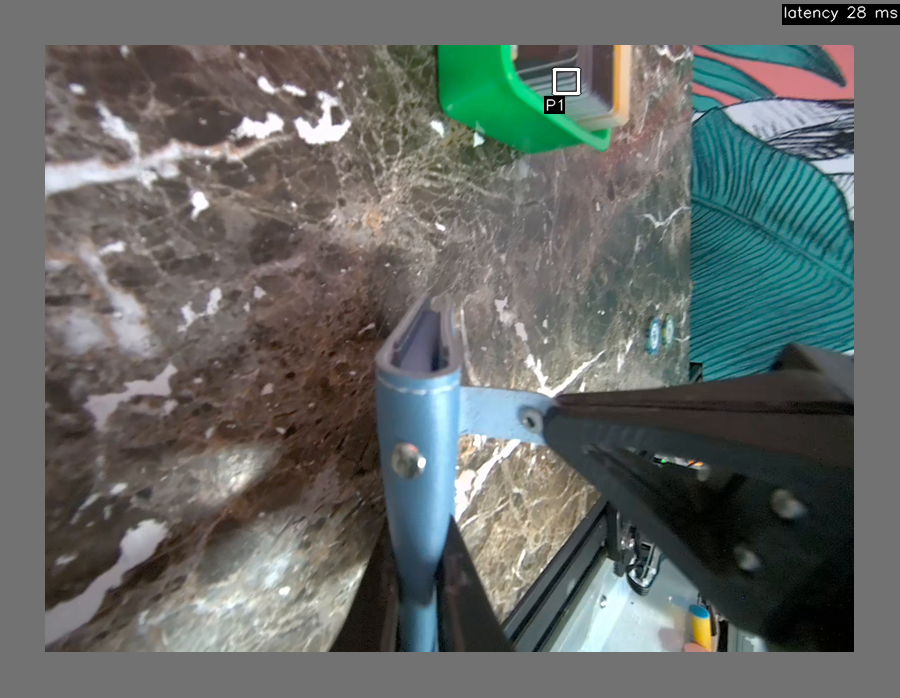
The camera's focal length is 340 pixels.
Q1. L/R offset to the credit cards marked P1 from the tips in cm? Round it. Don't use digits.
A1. right six centimetres

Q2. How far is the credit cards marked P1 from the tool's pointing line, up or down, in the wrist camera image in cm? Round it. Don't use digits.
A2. up eleven centimetres

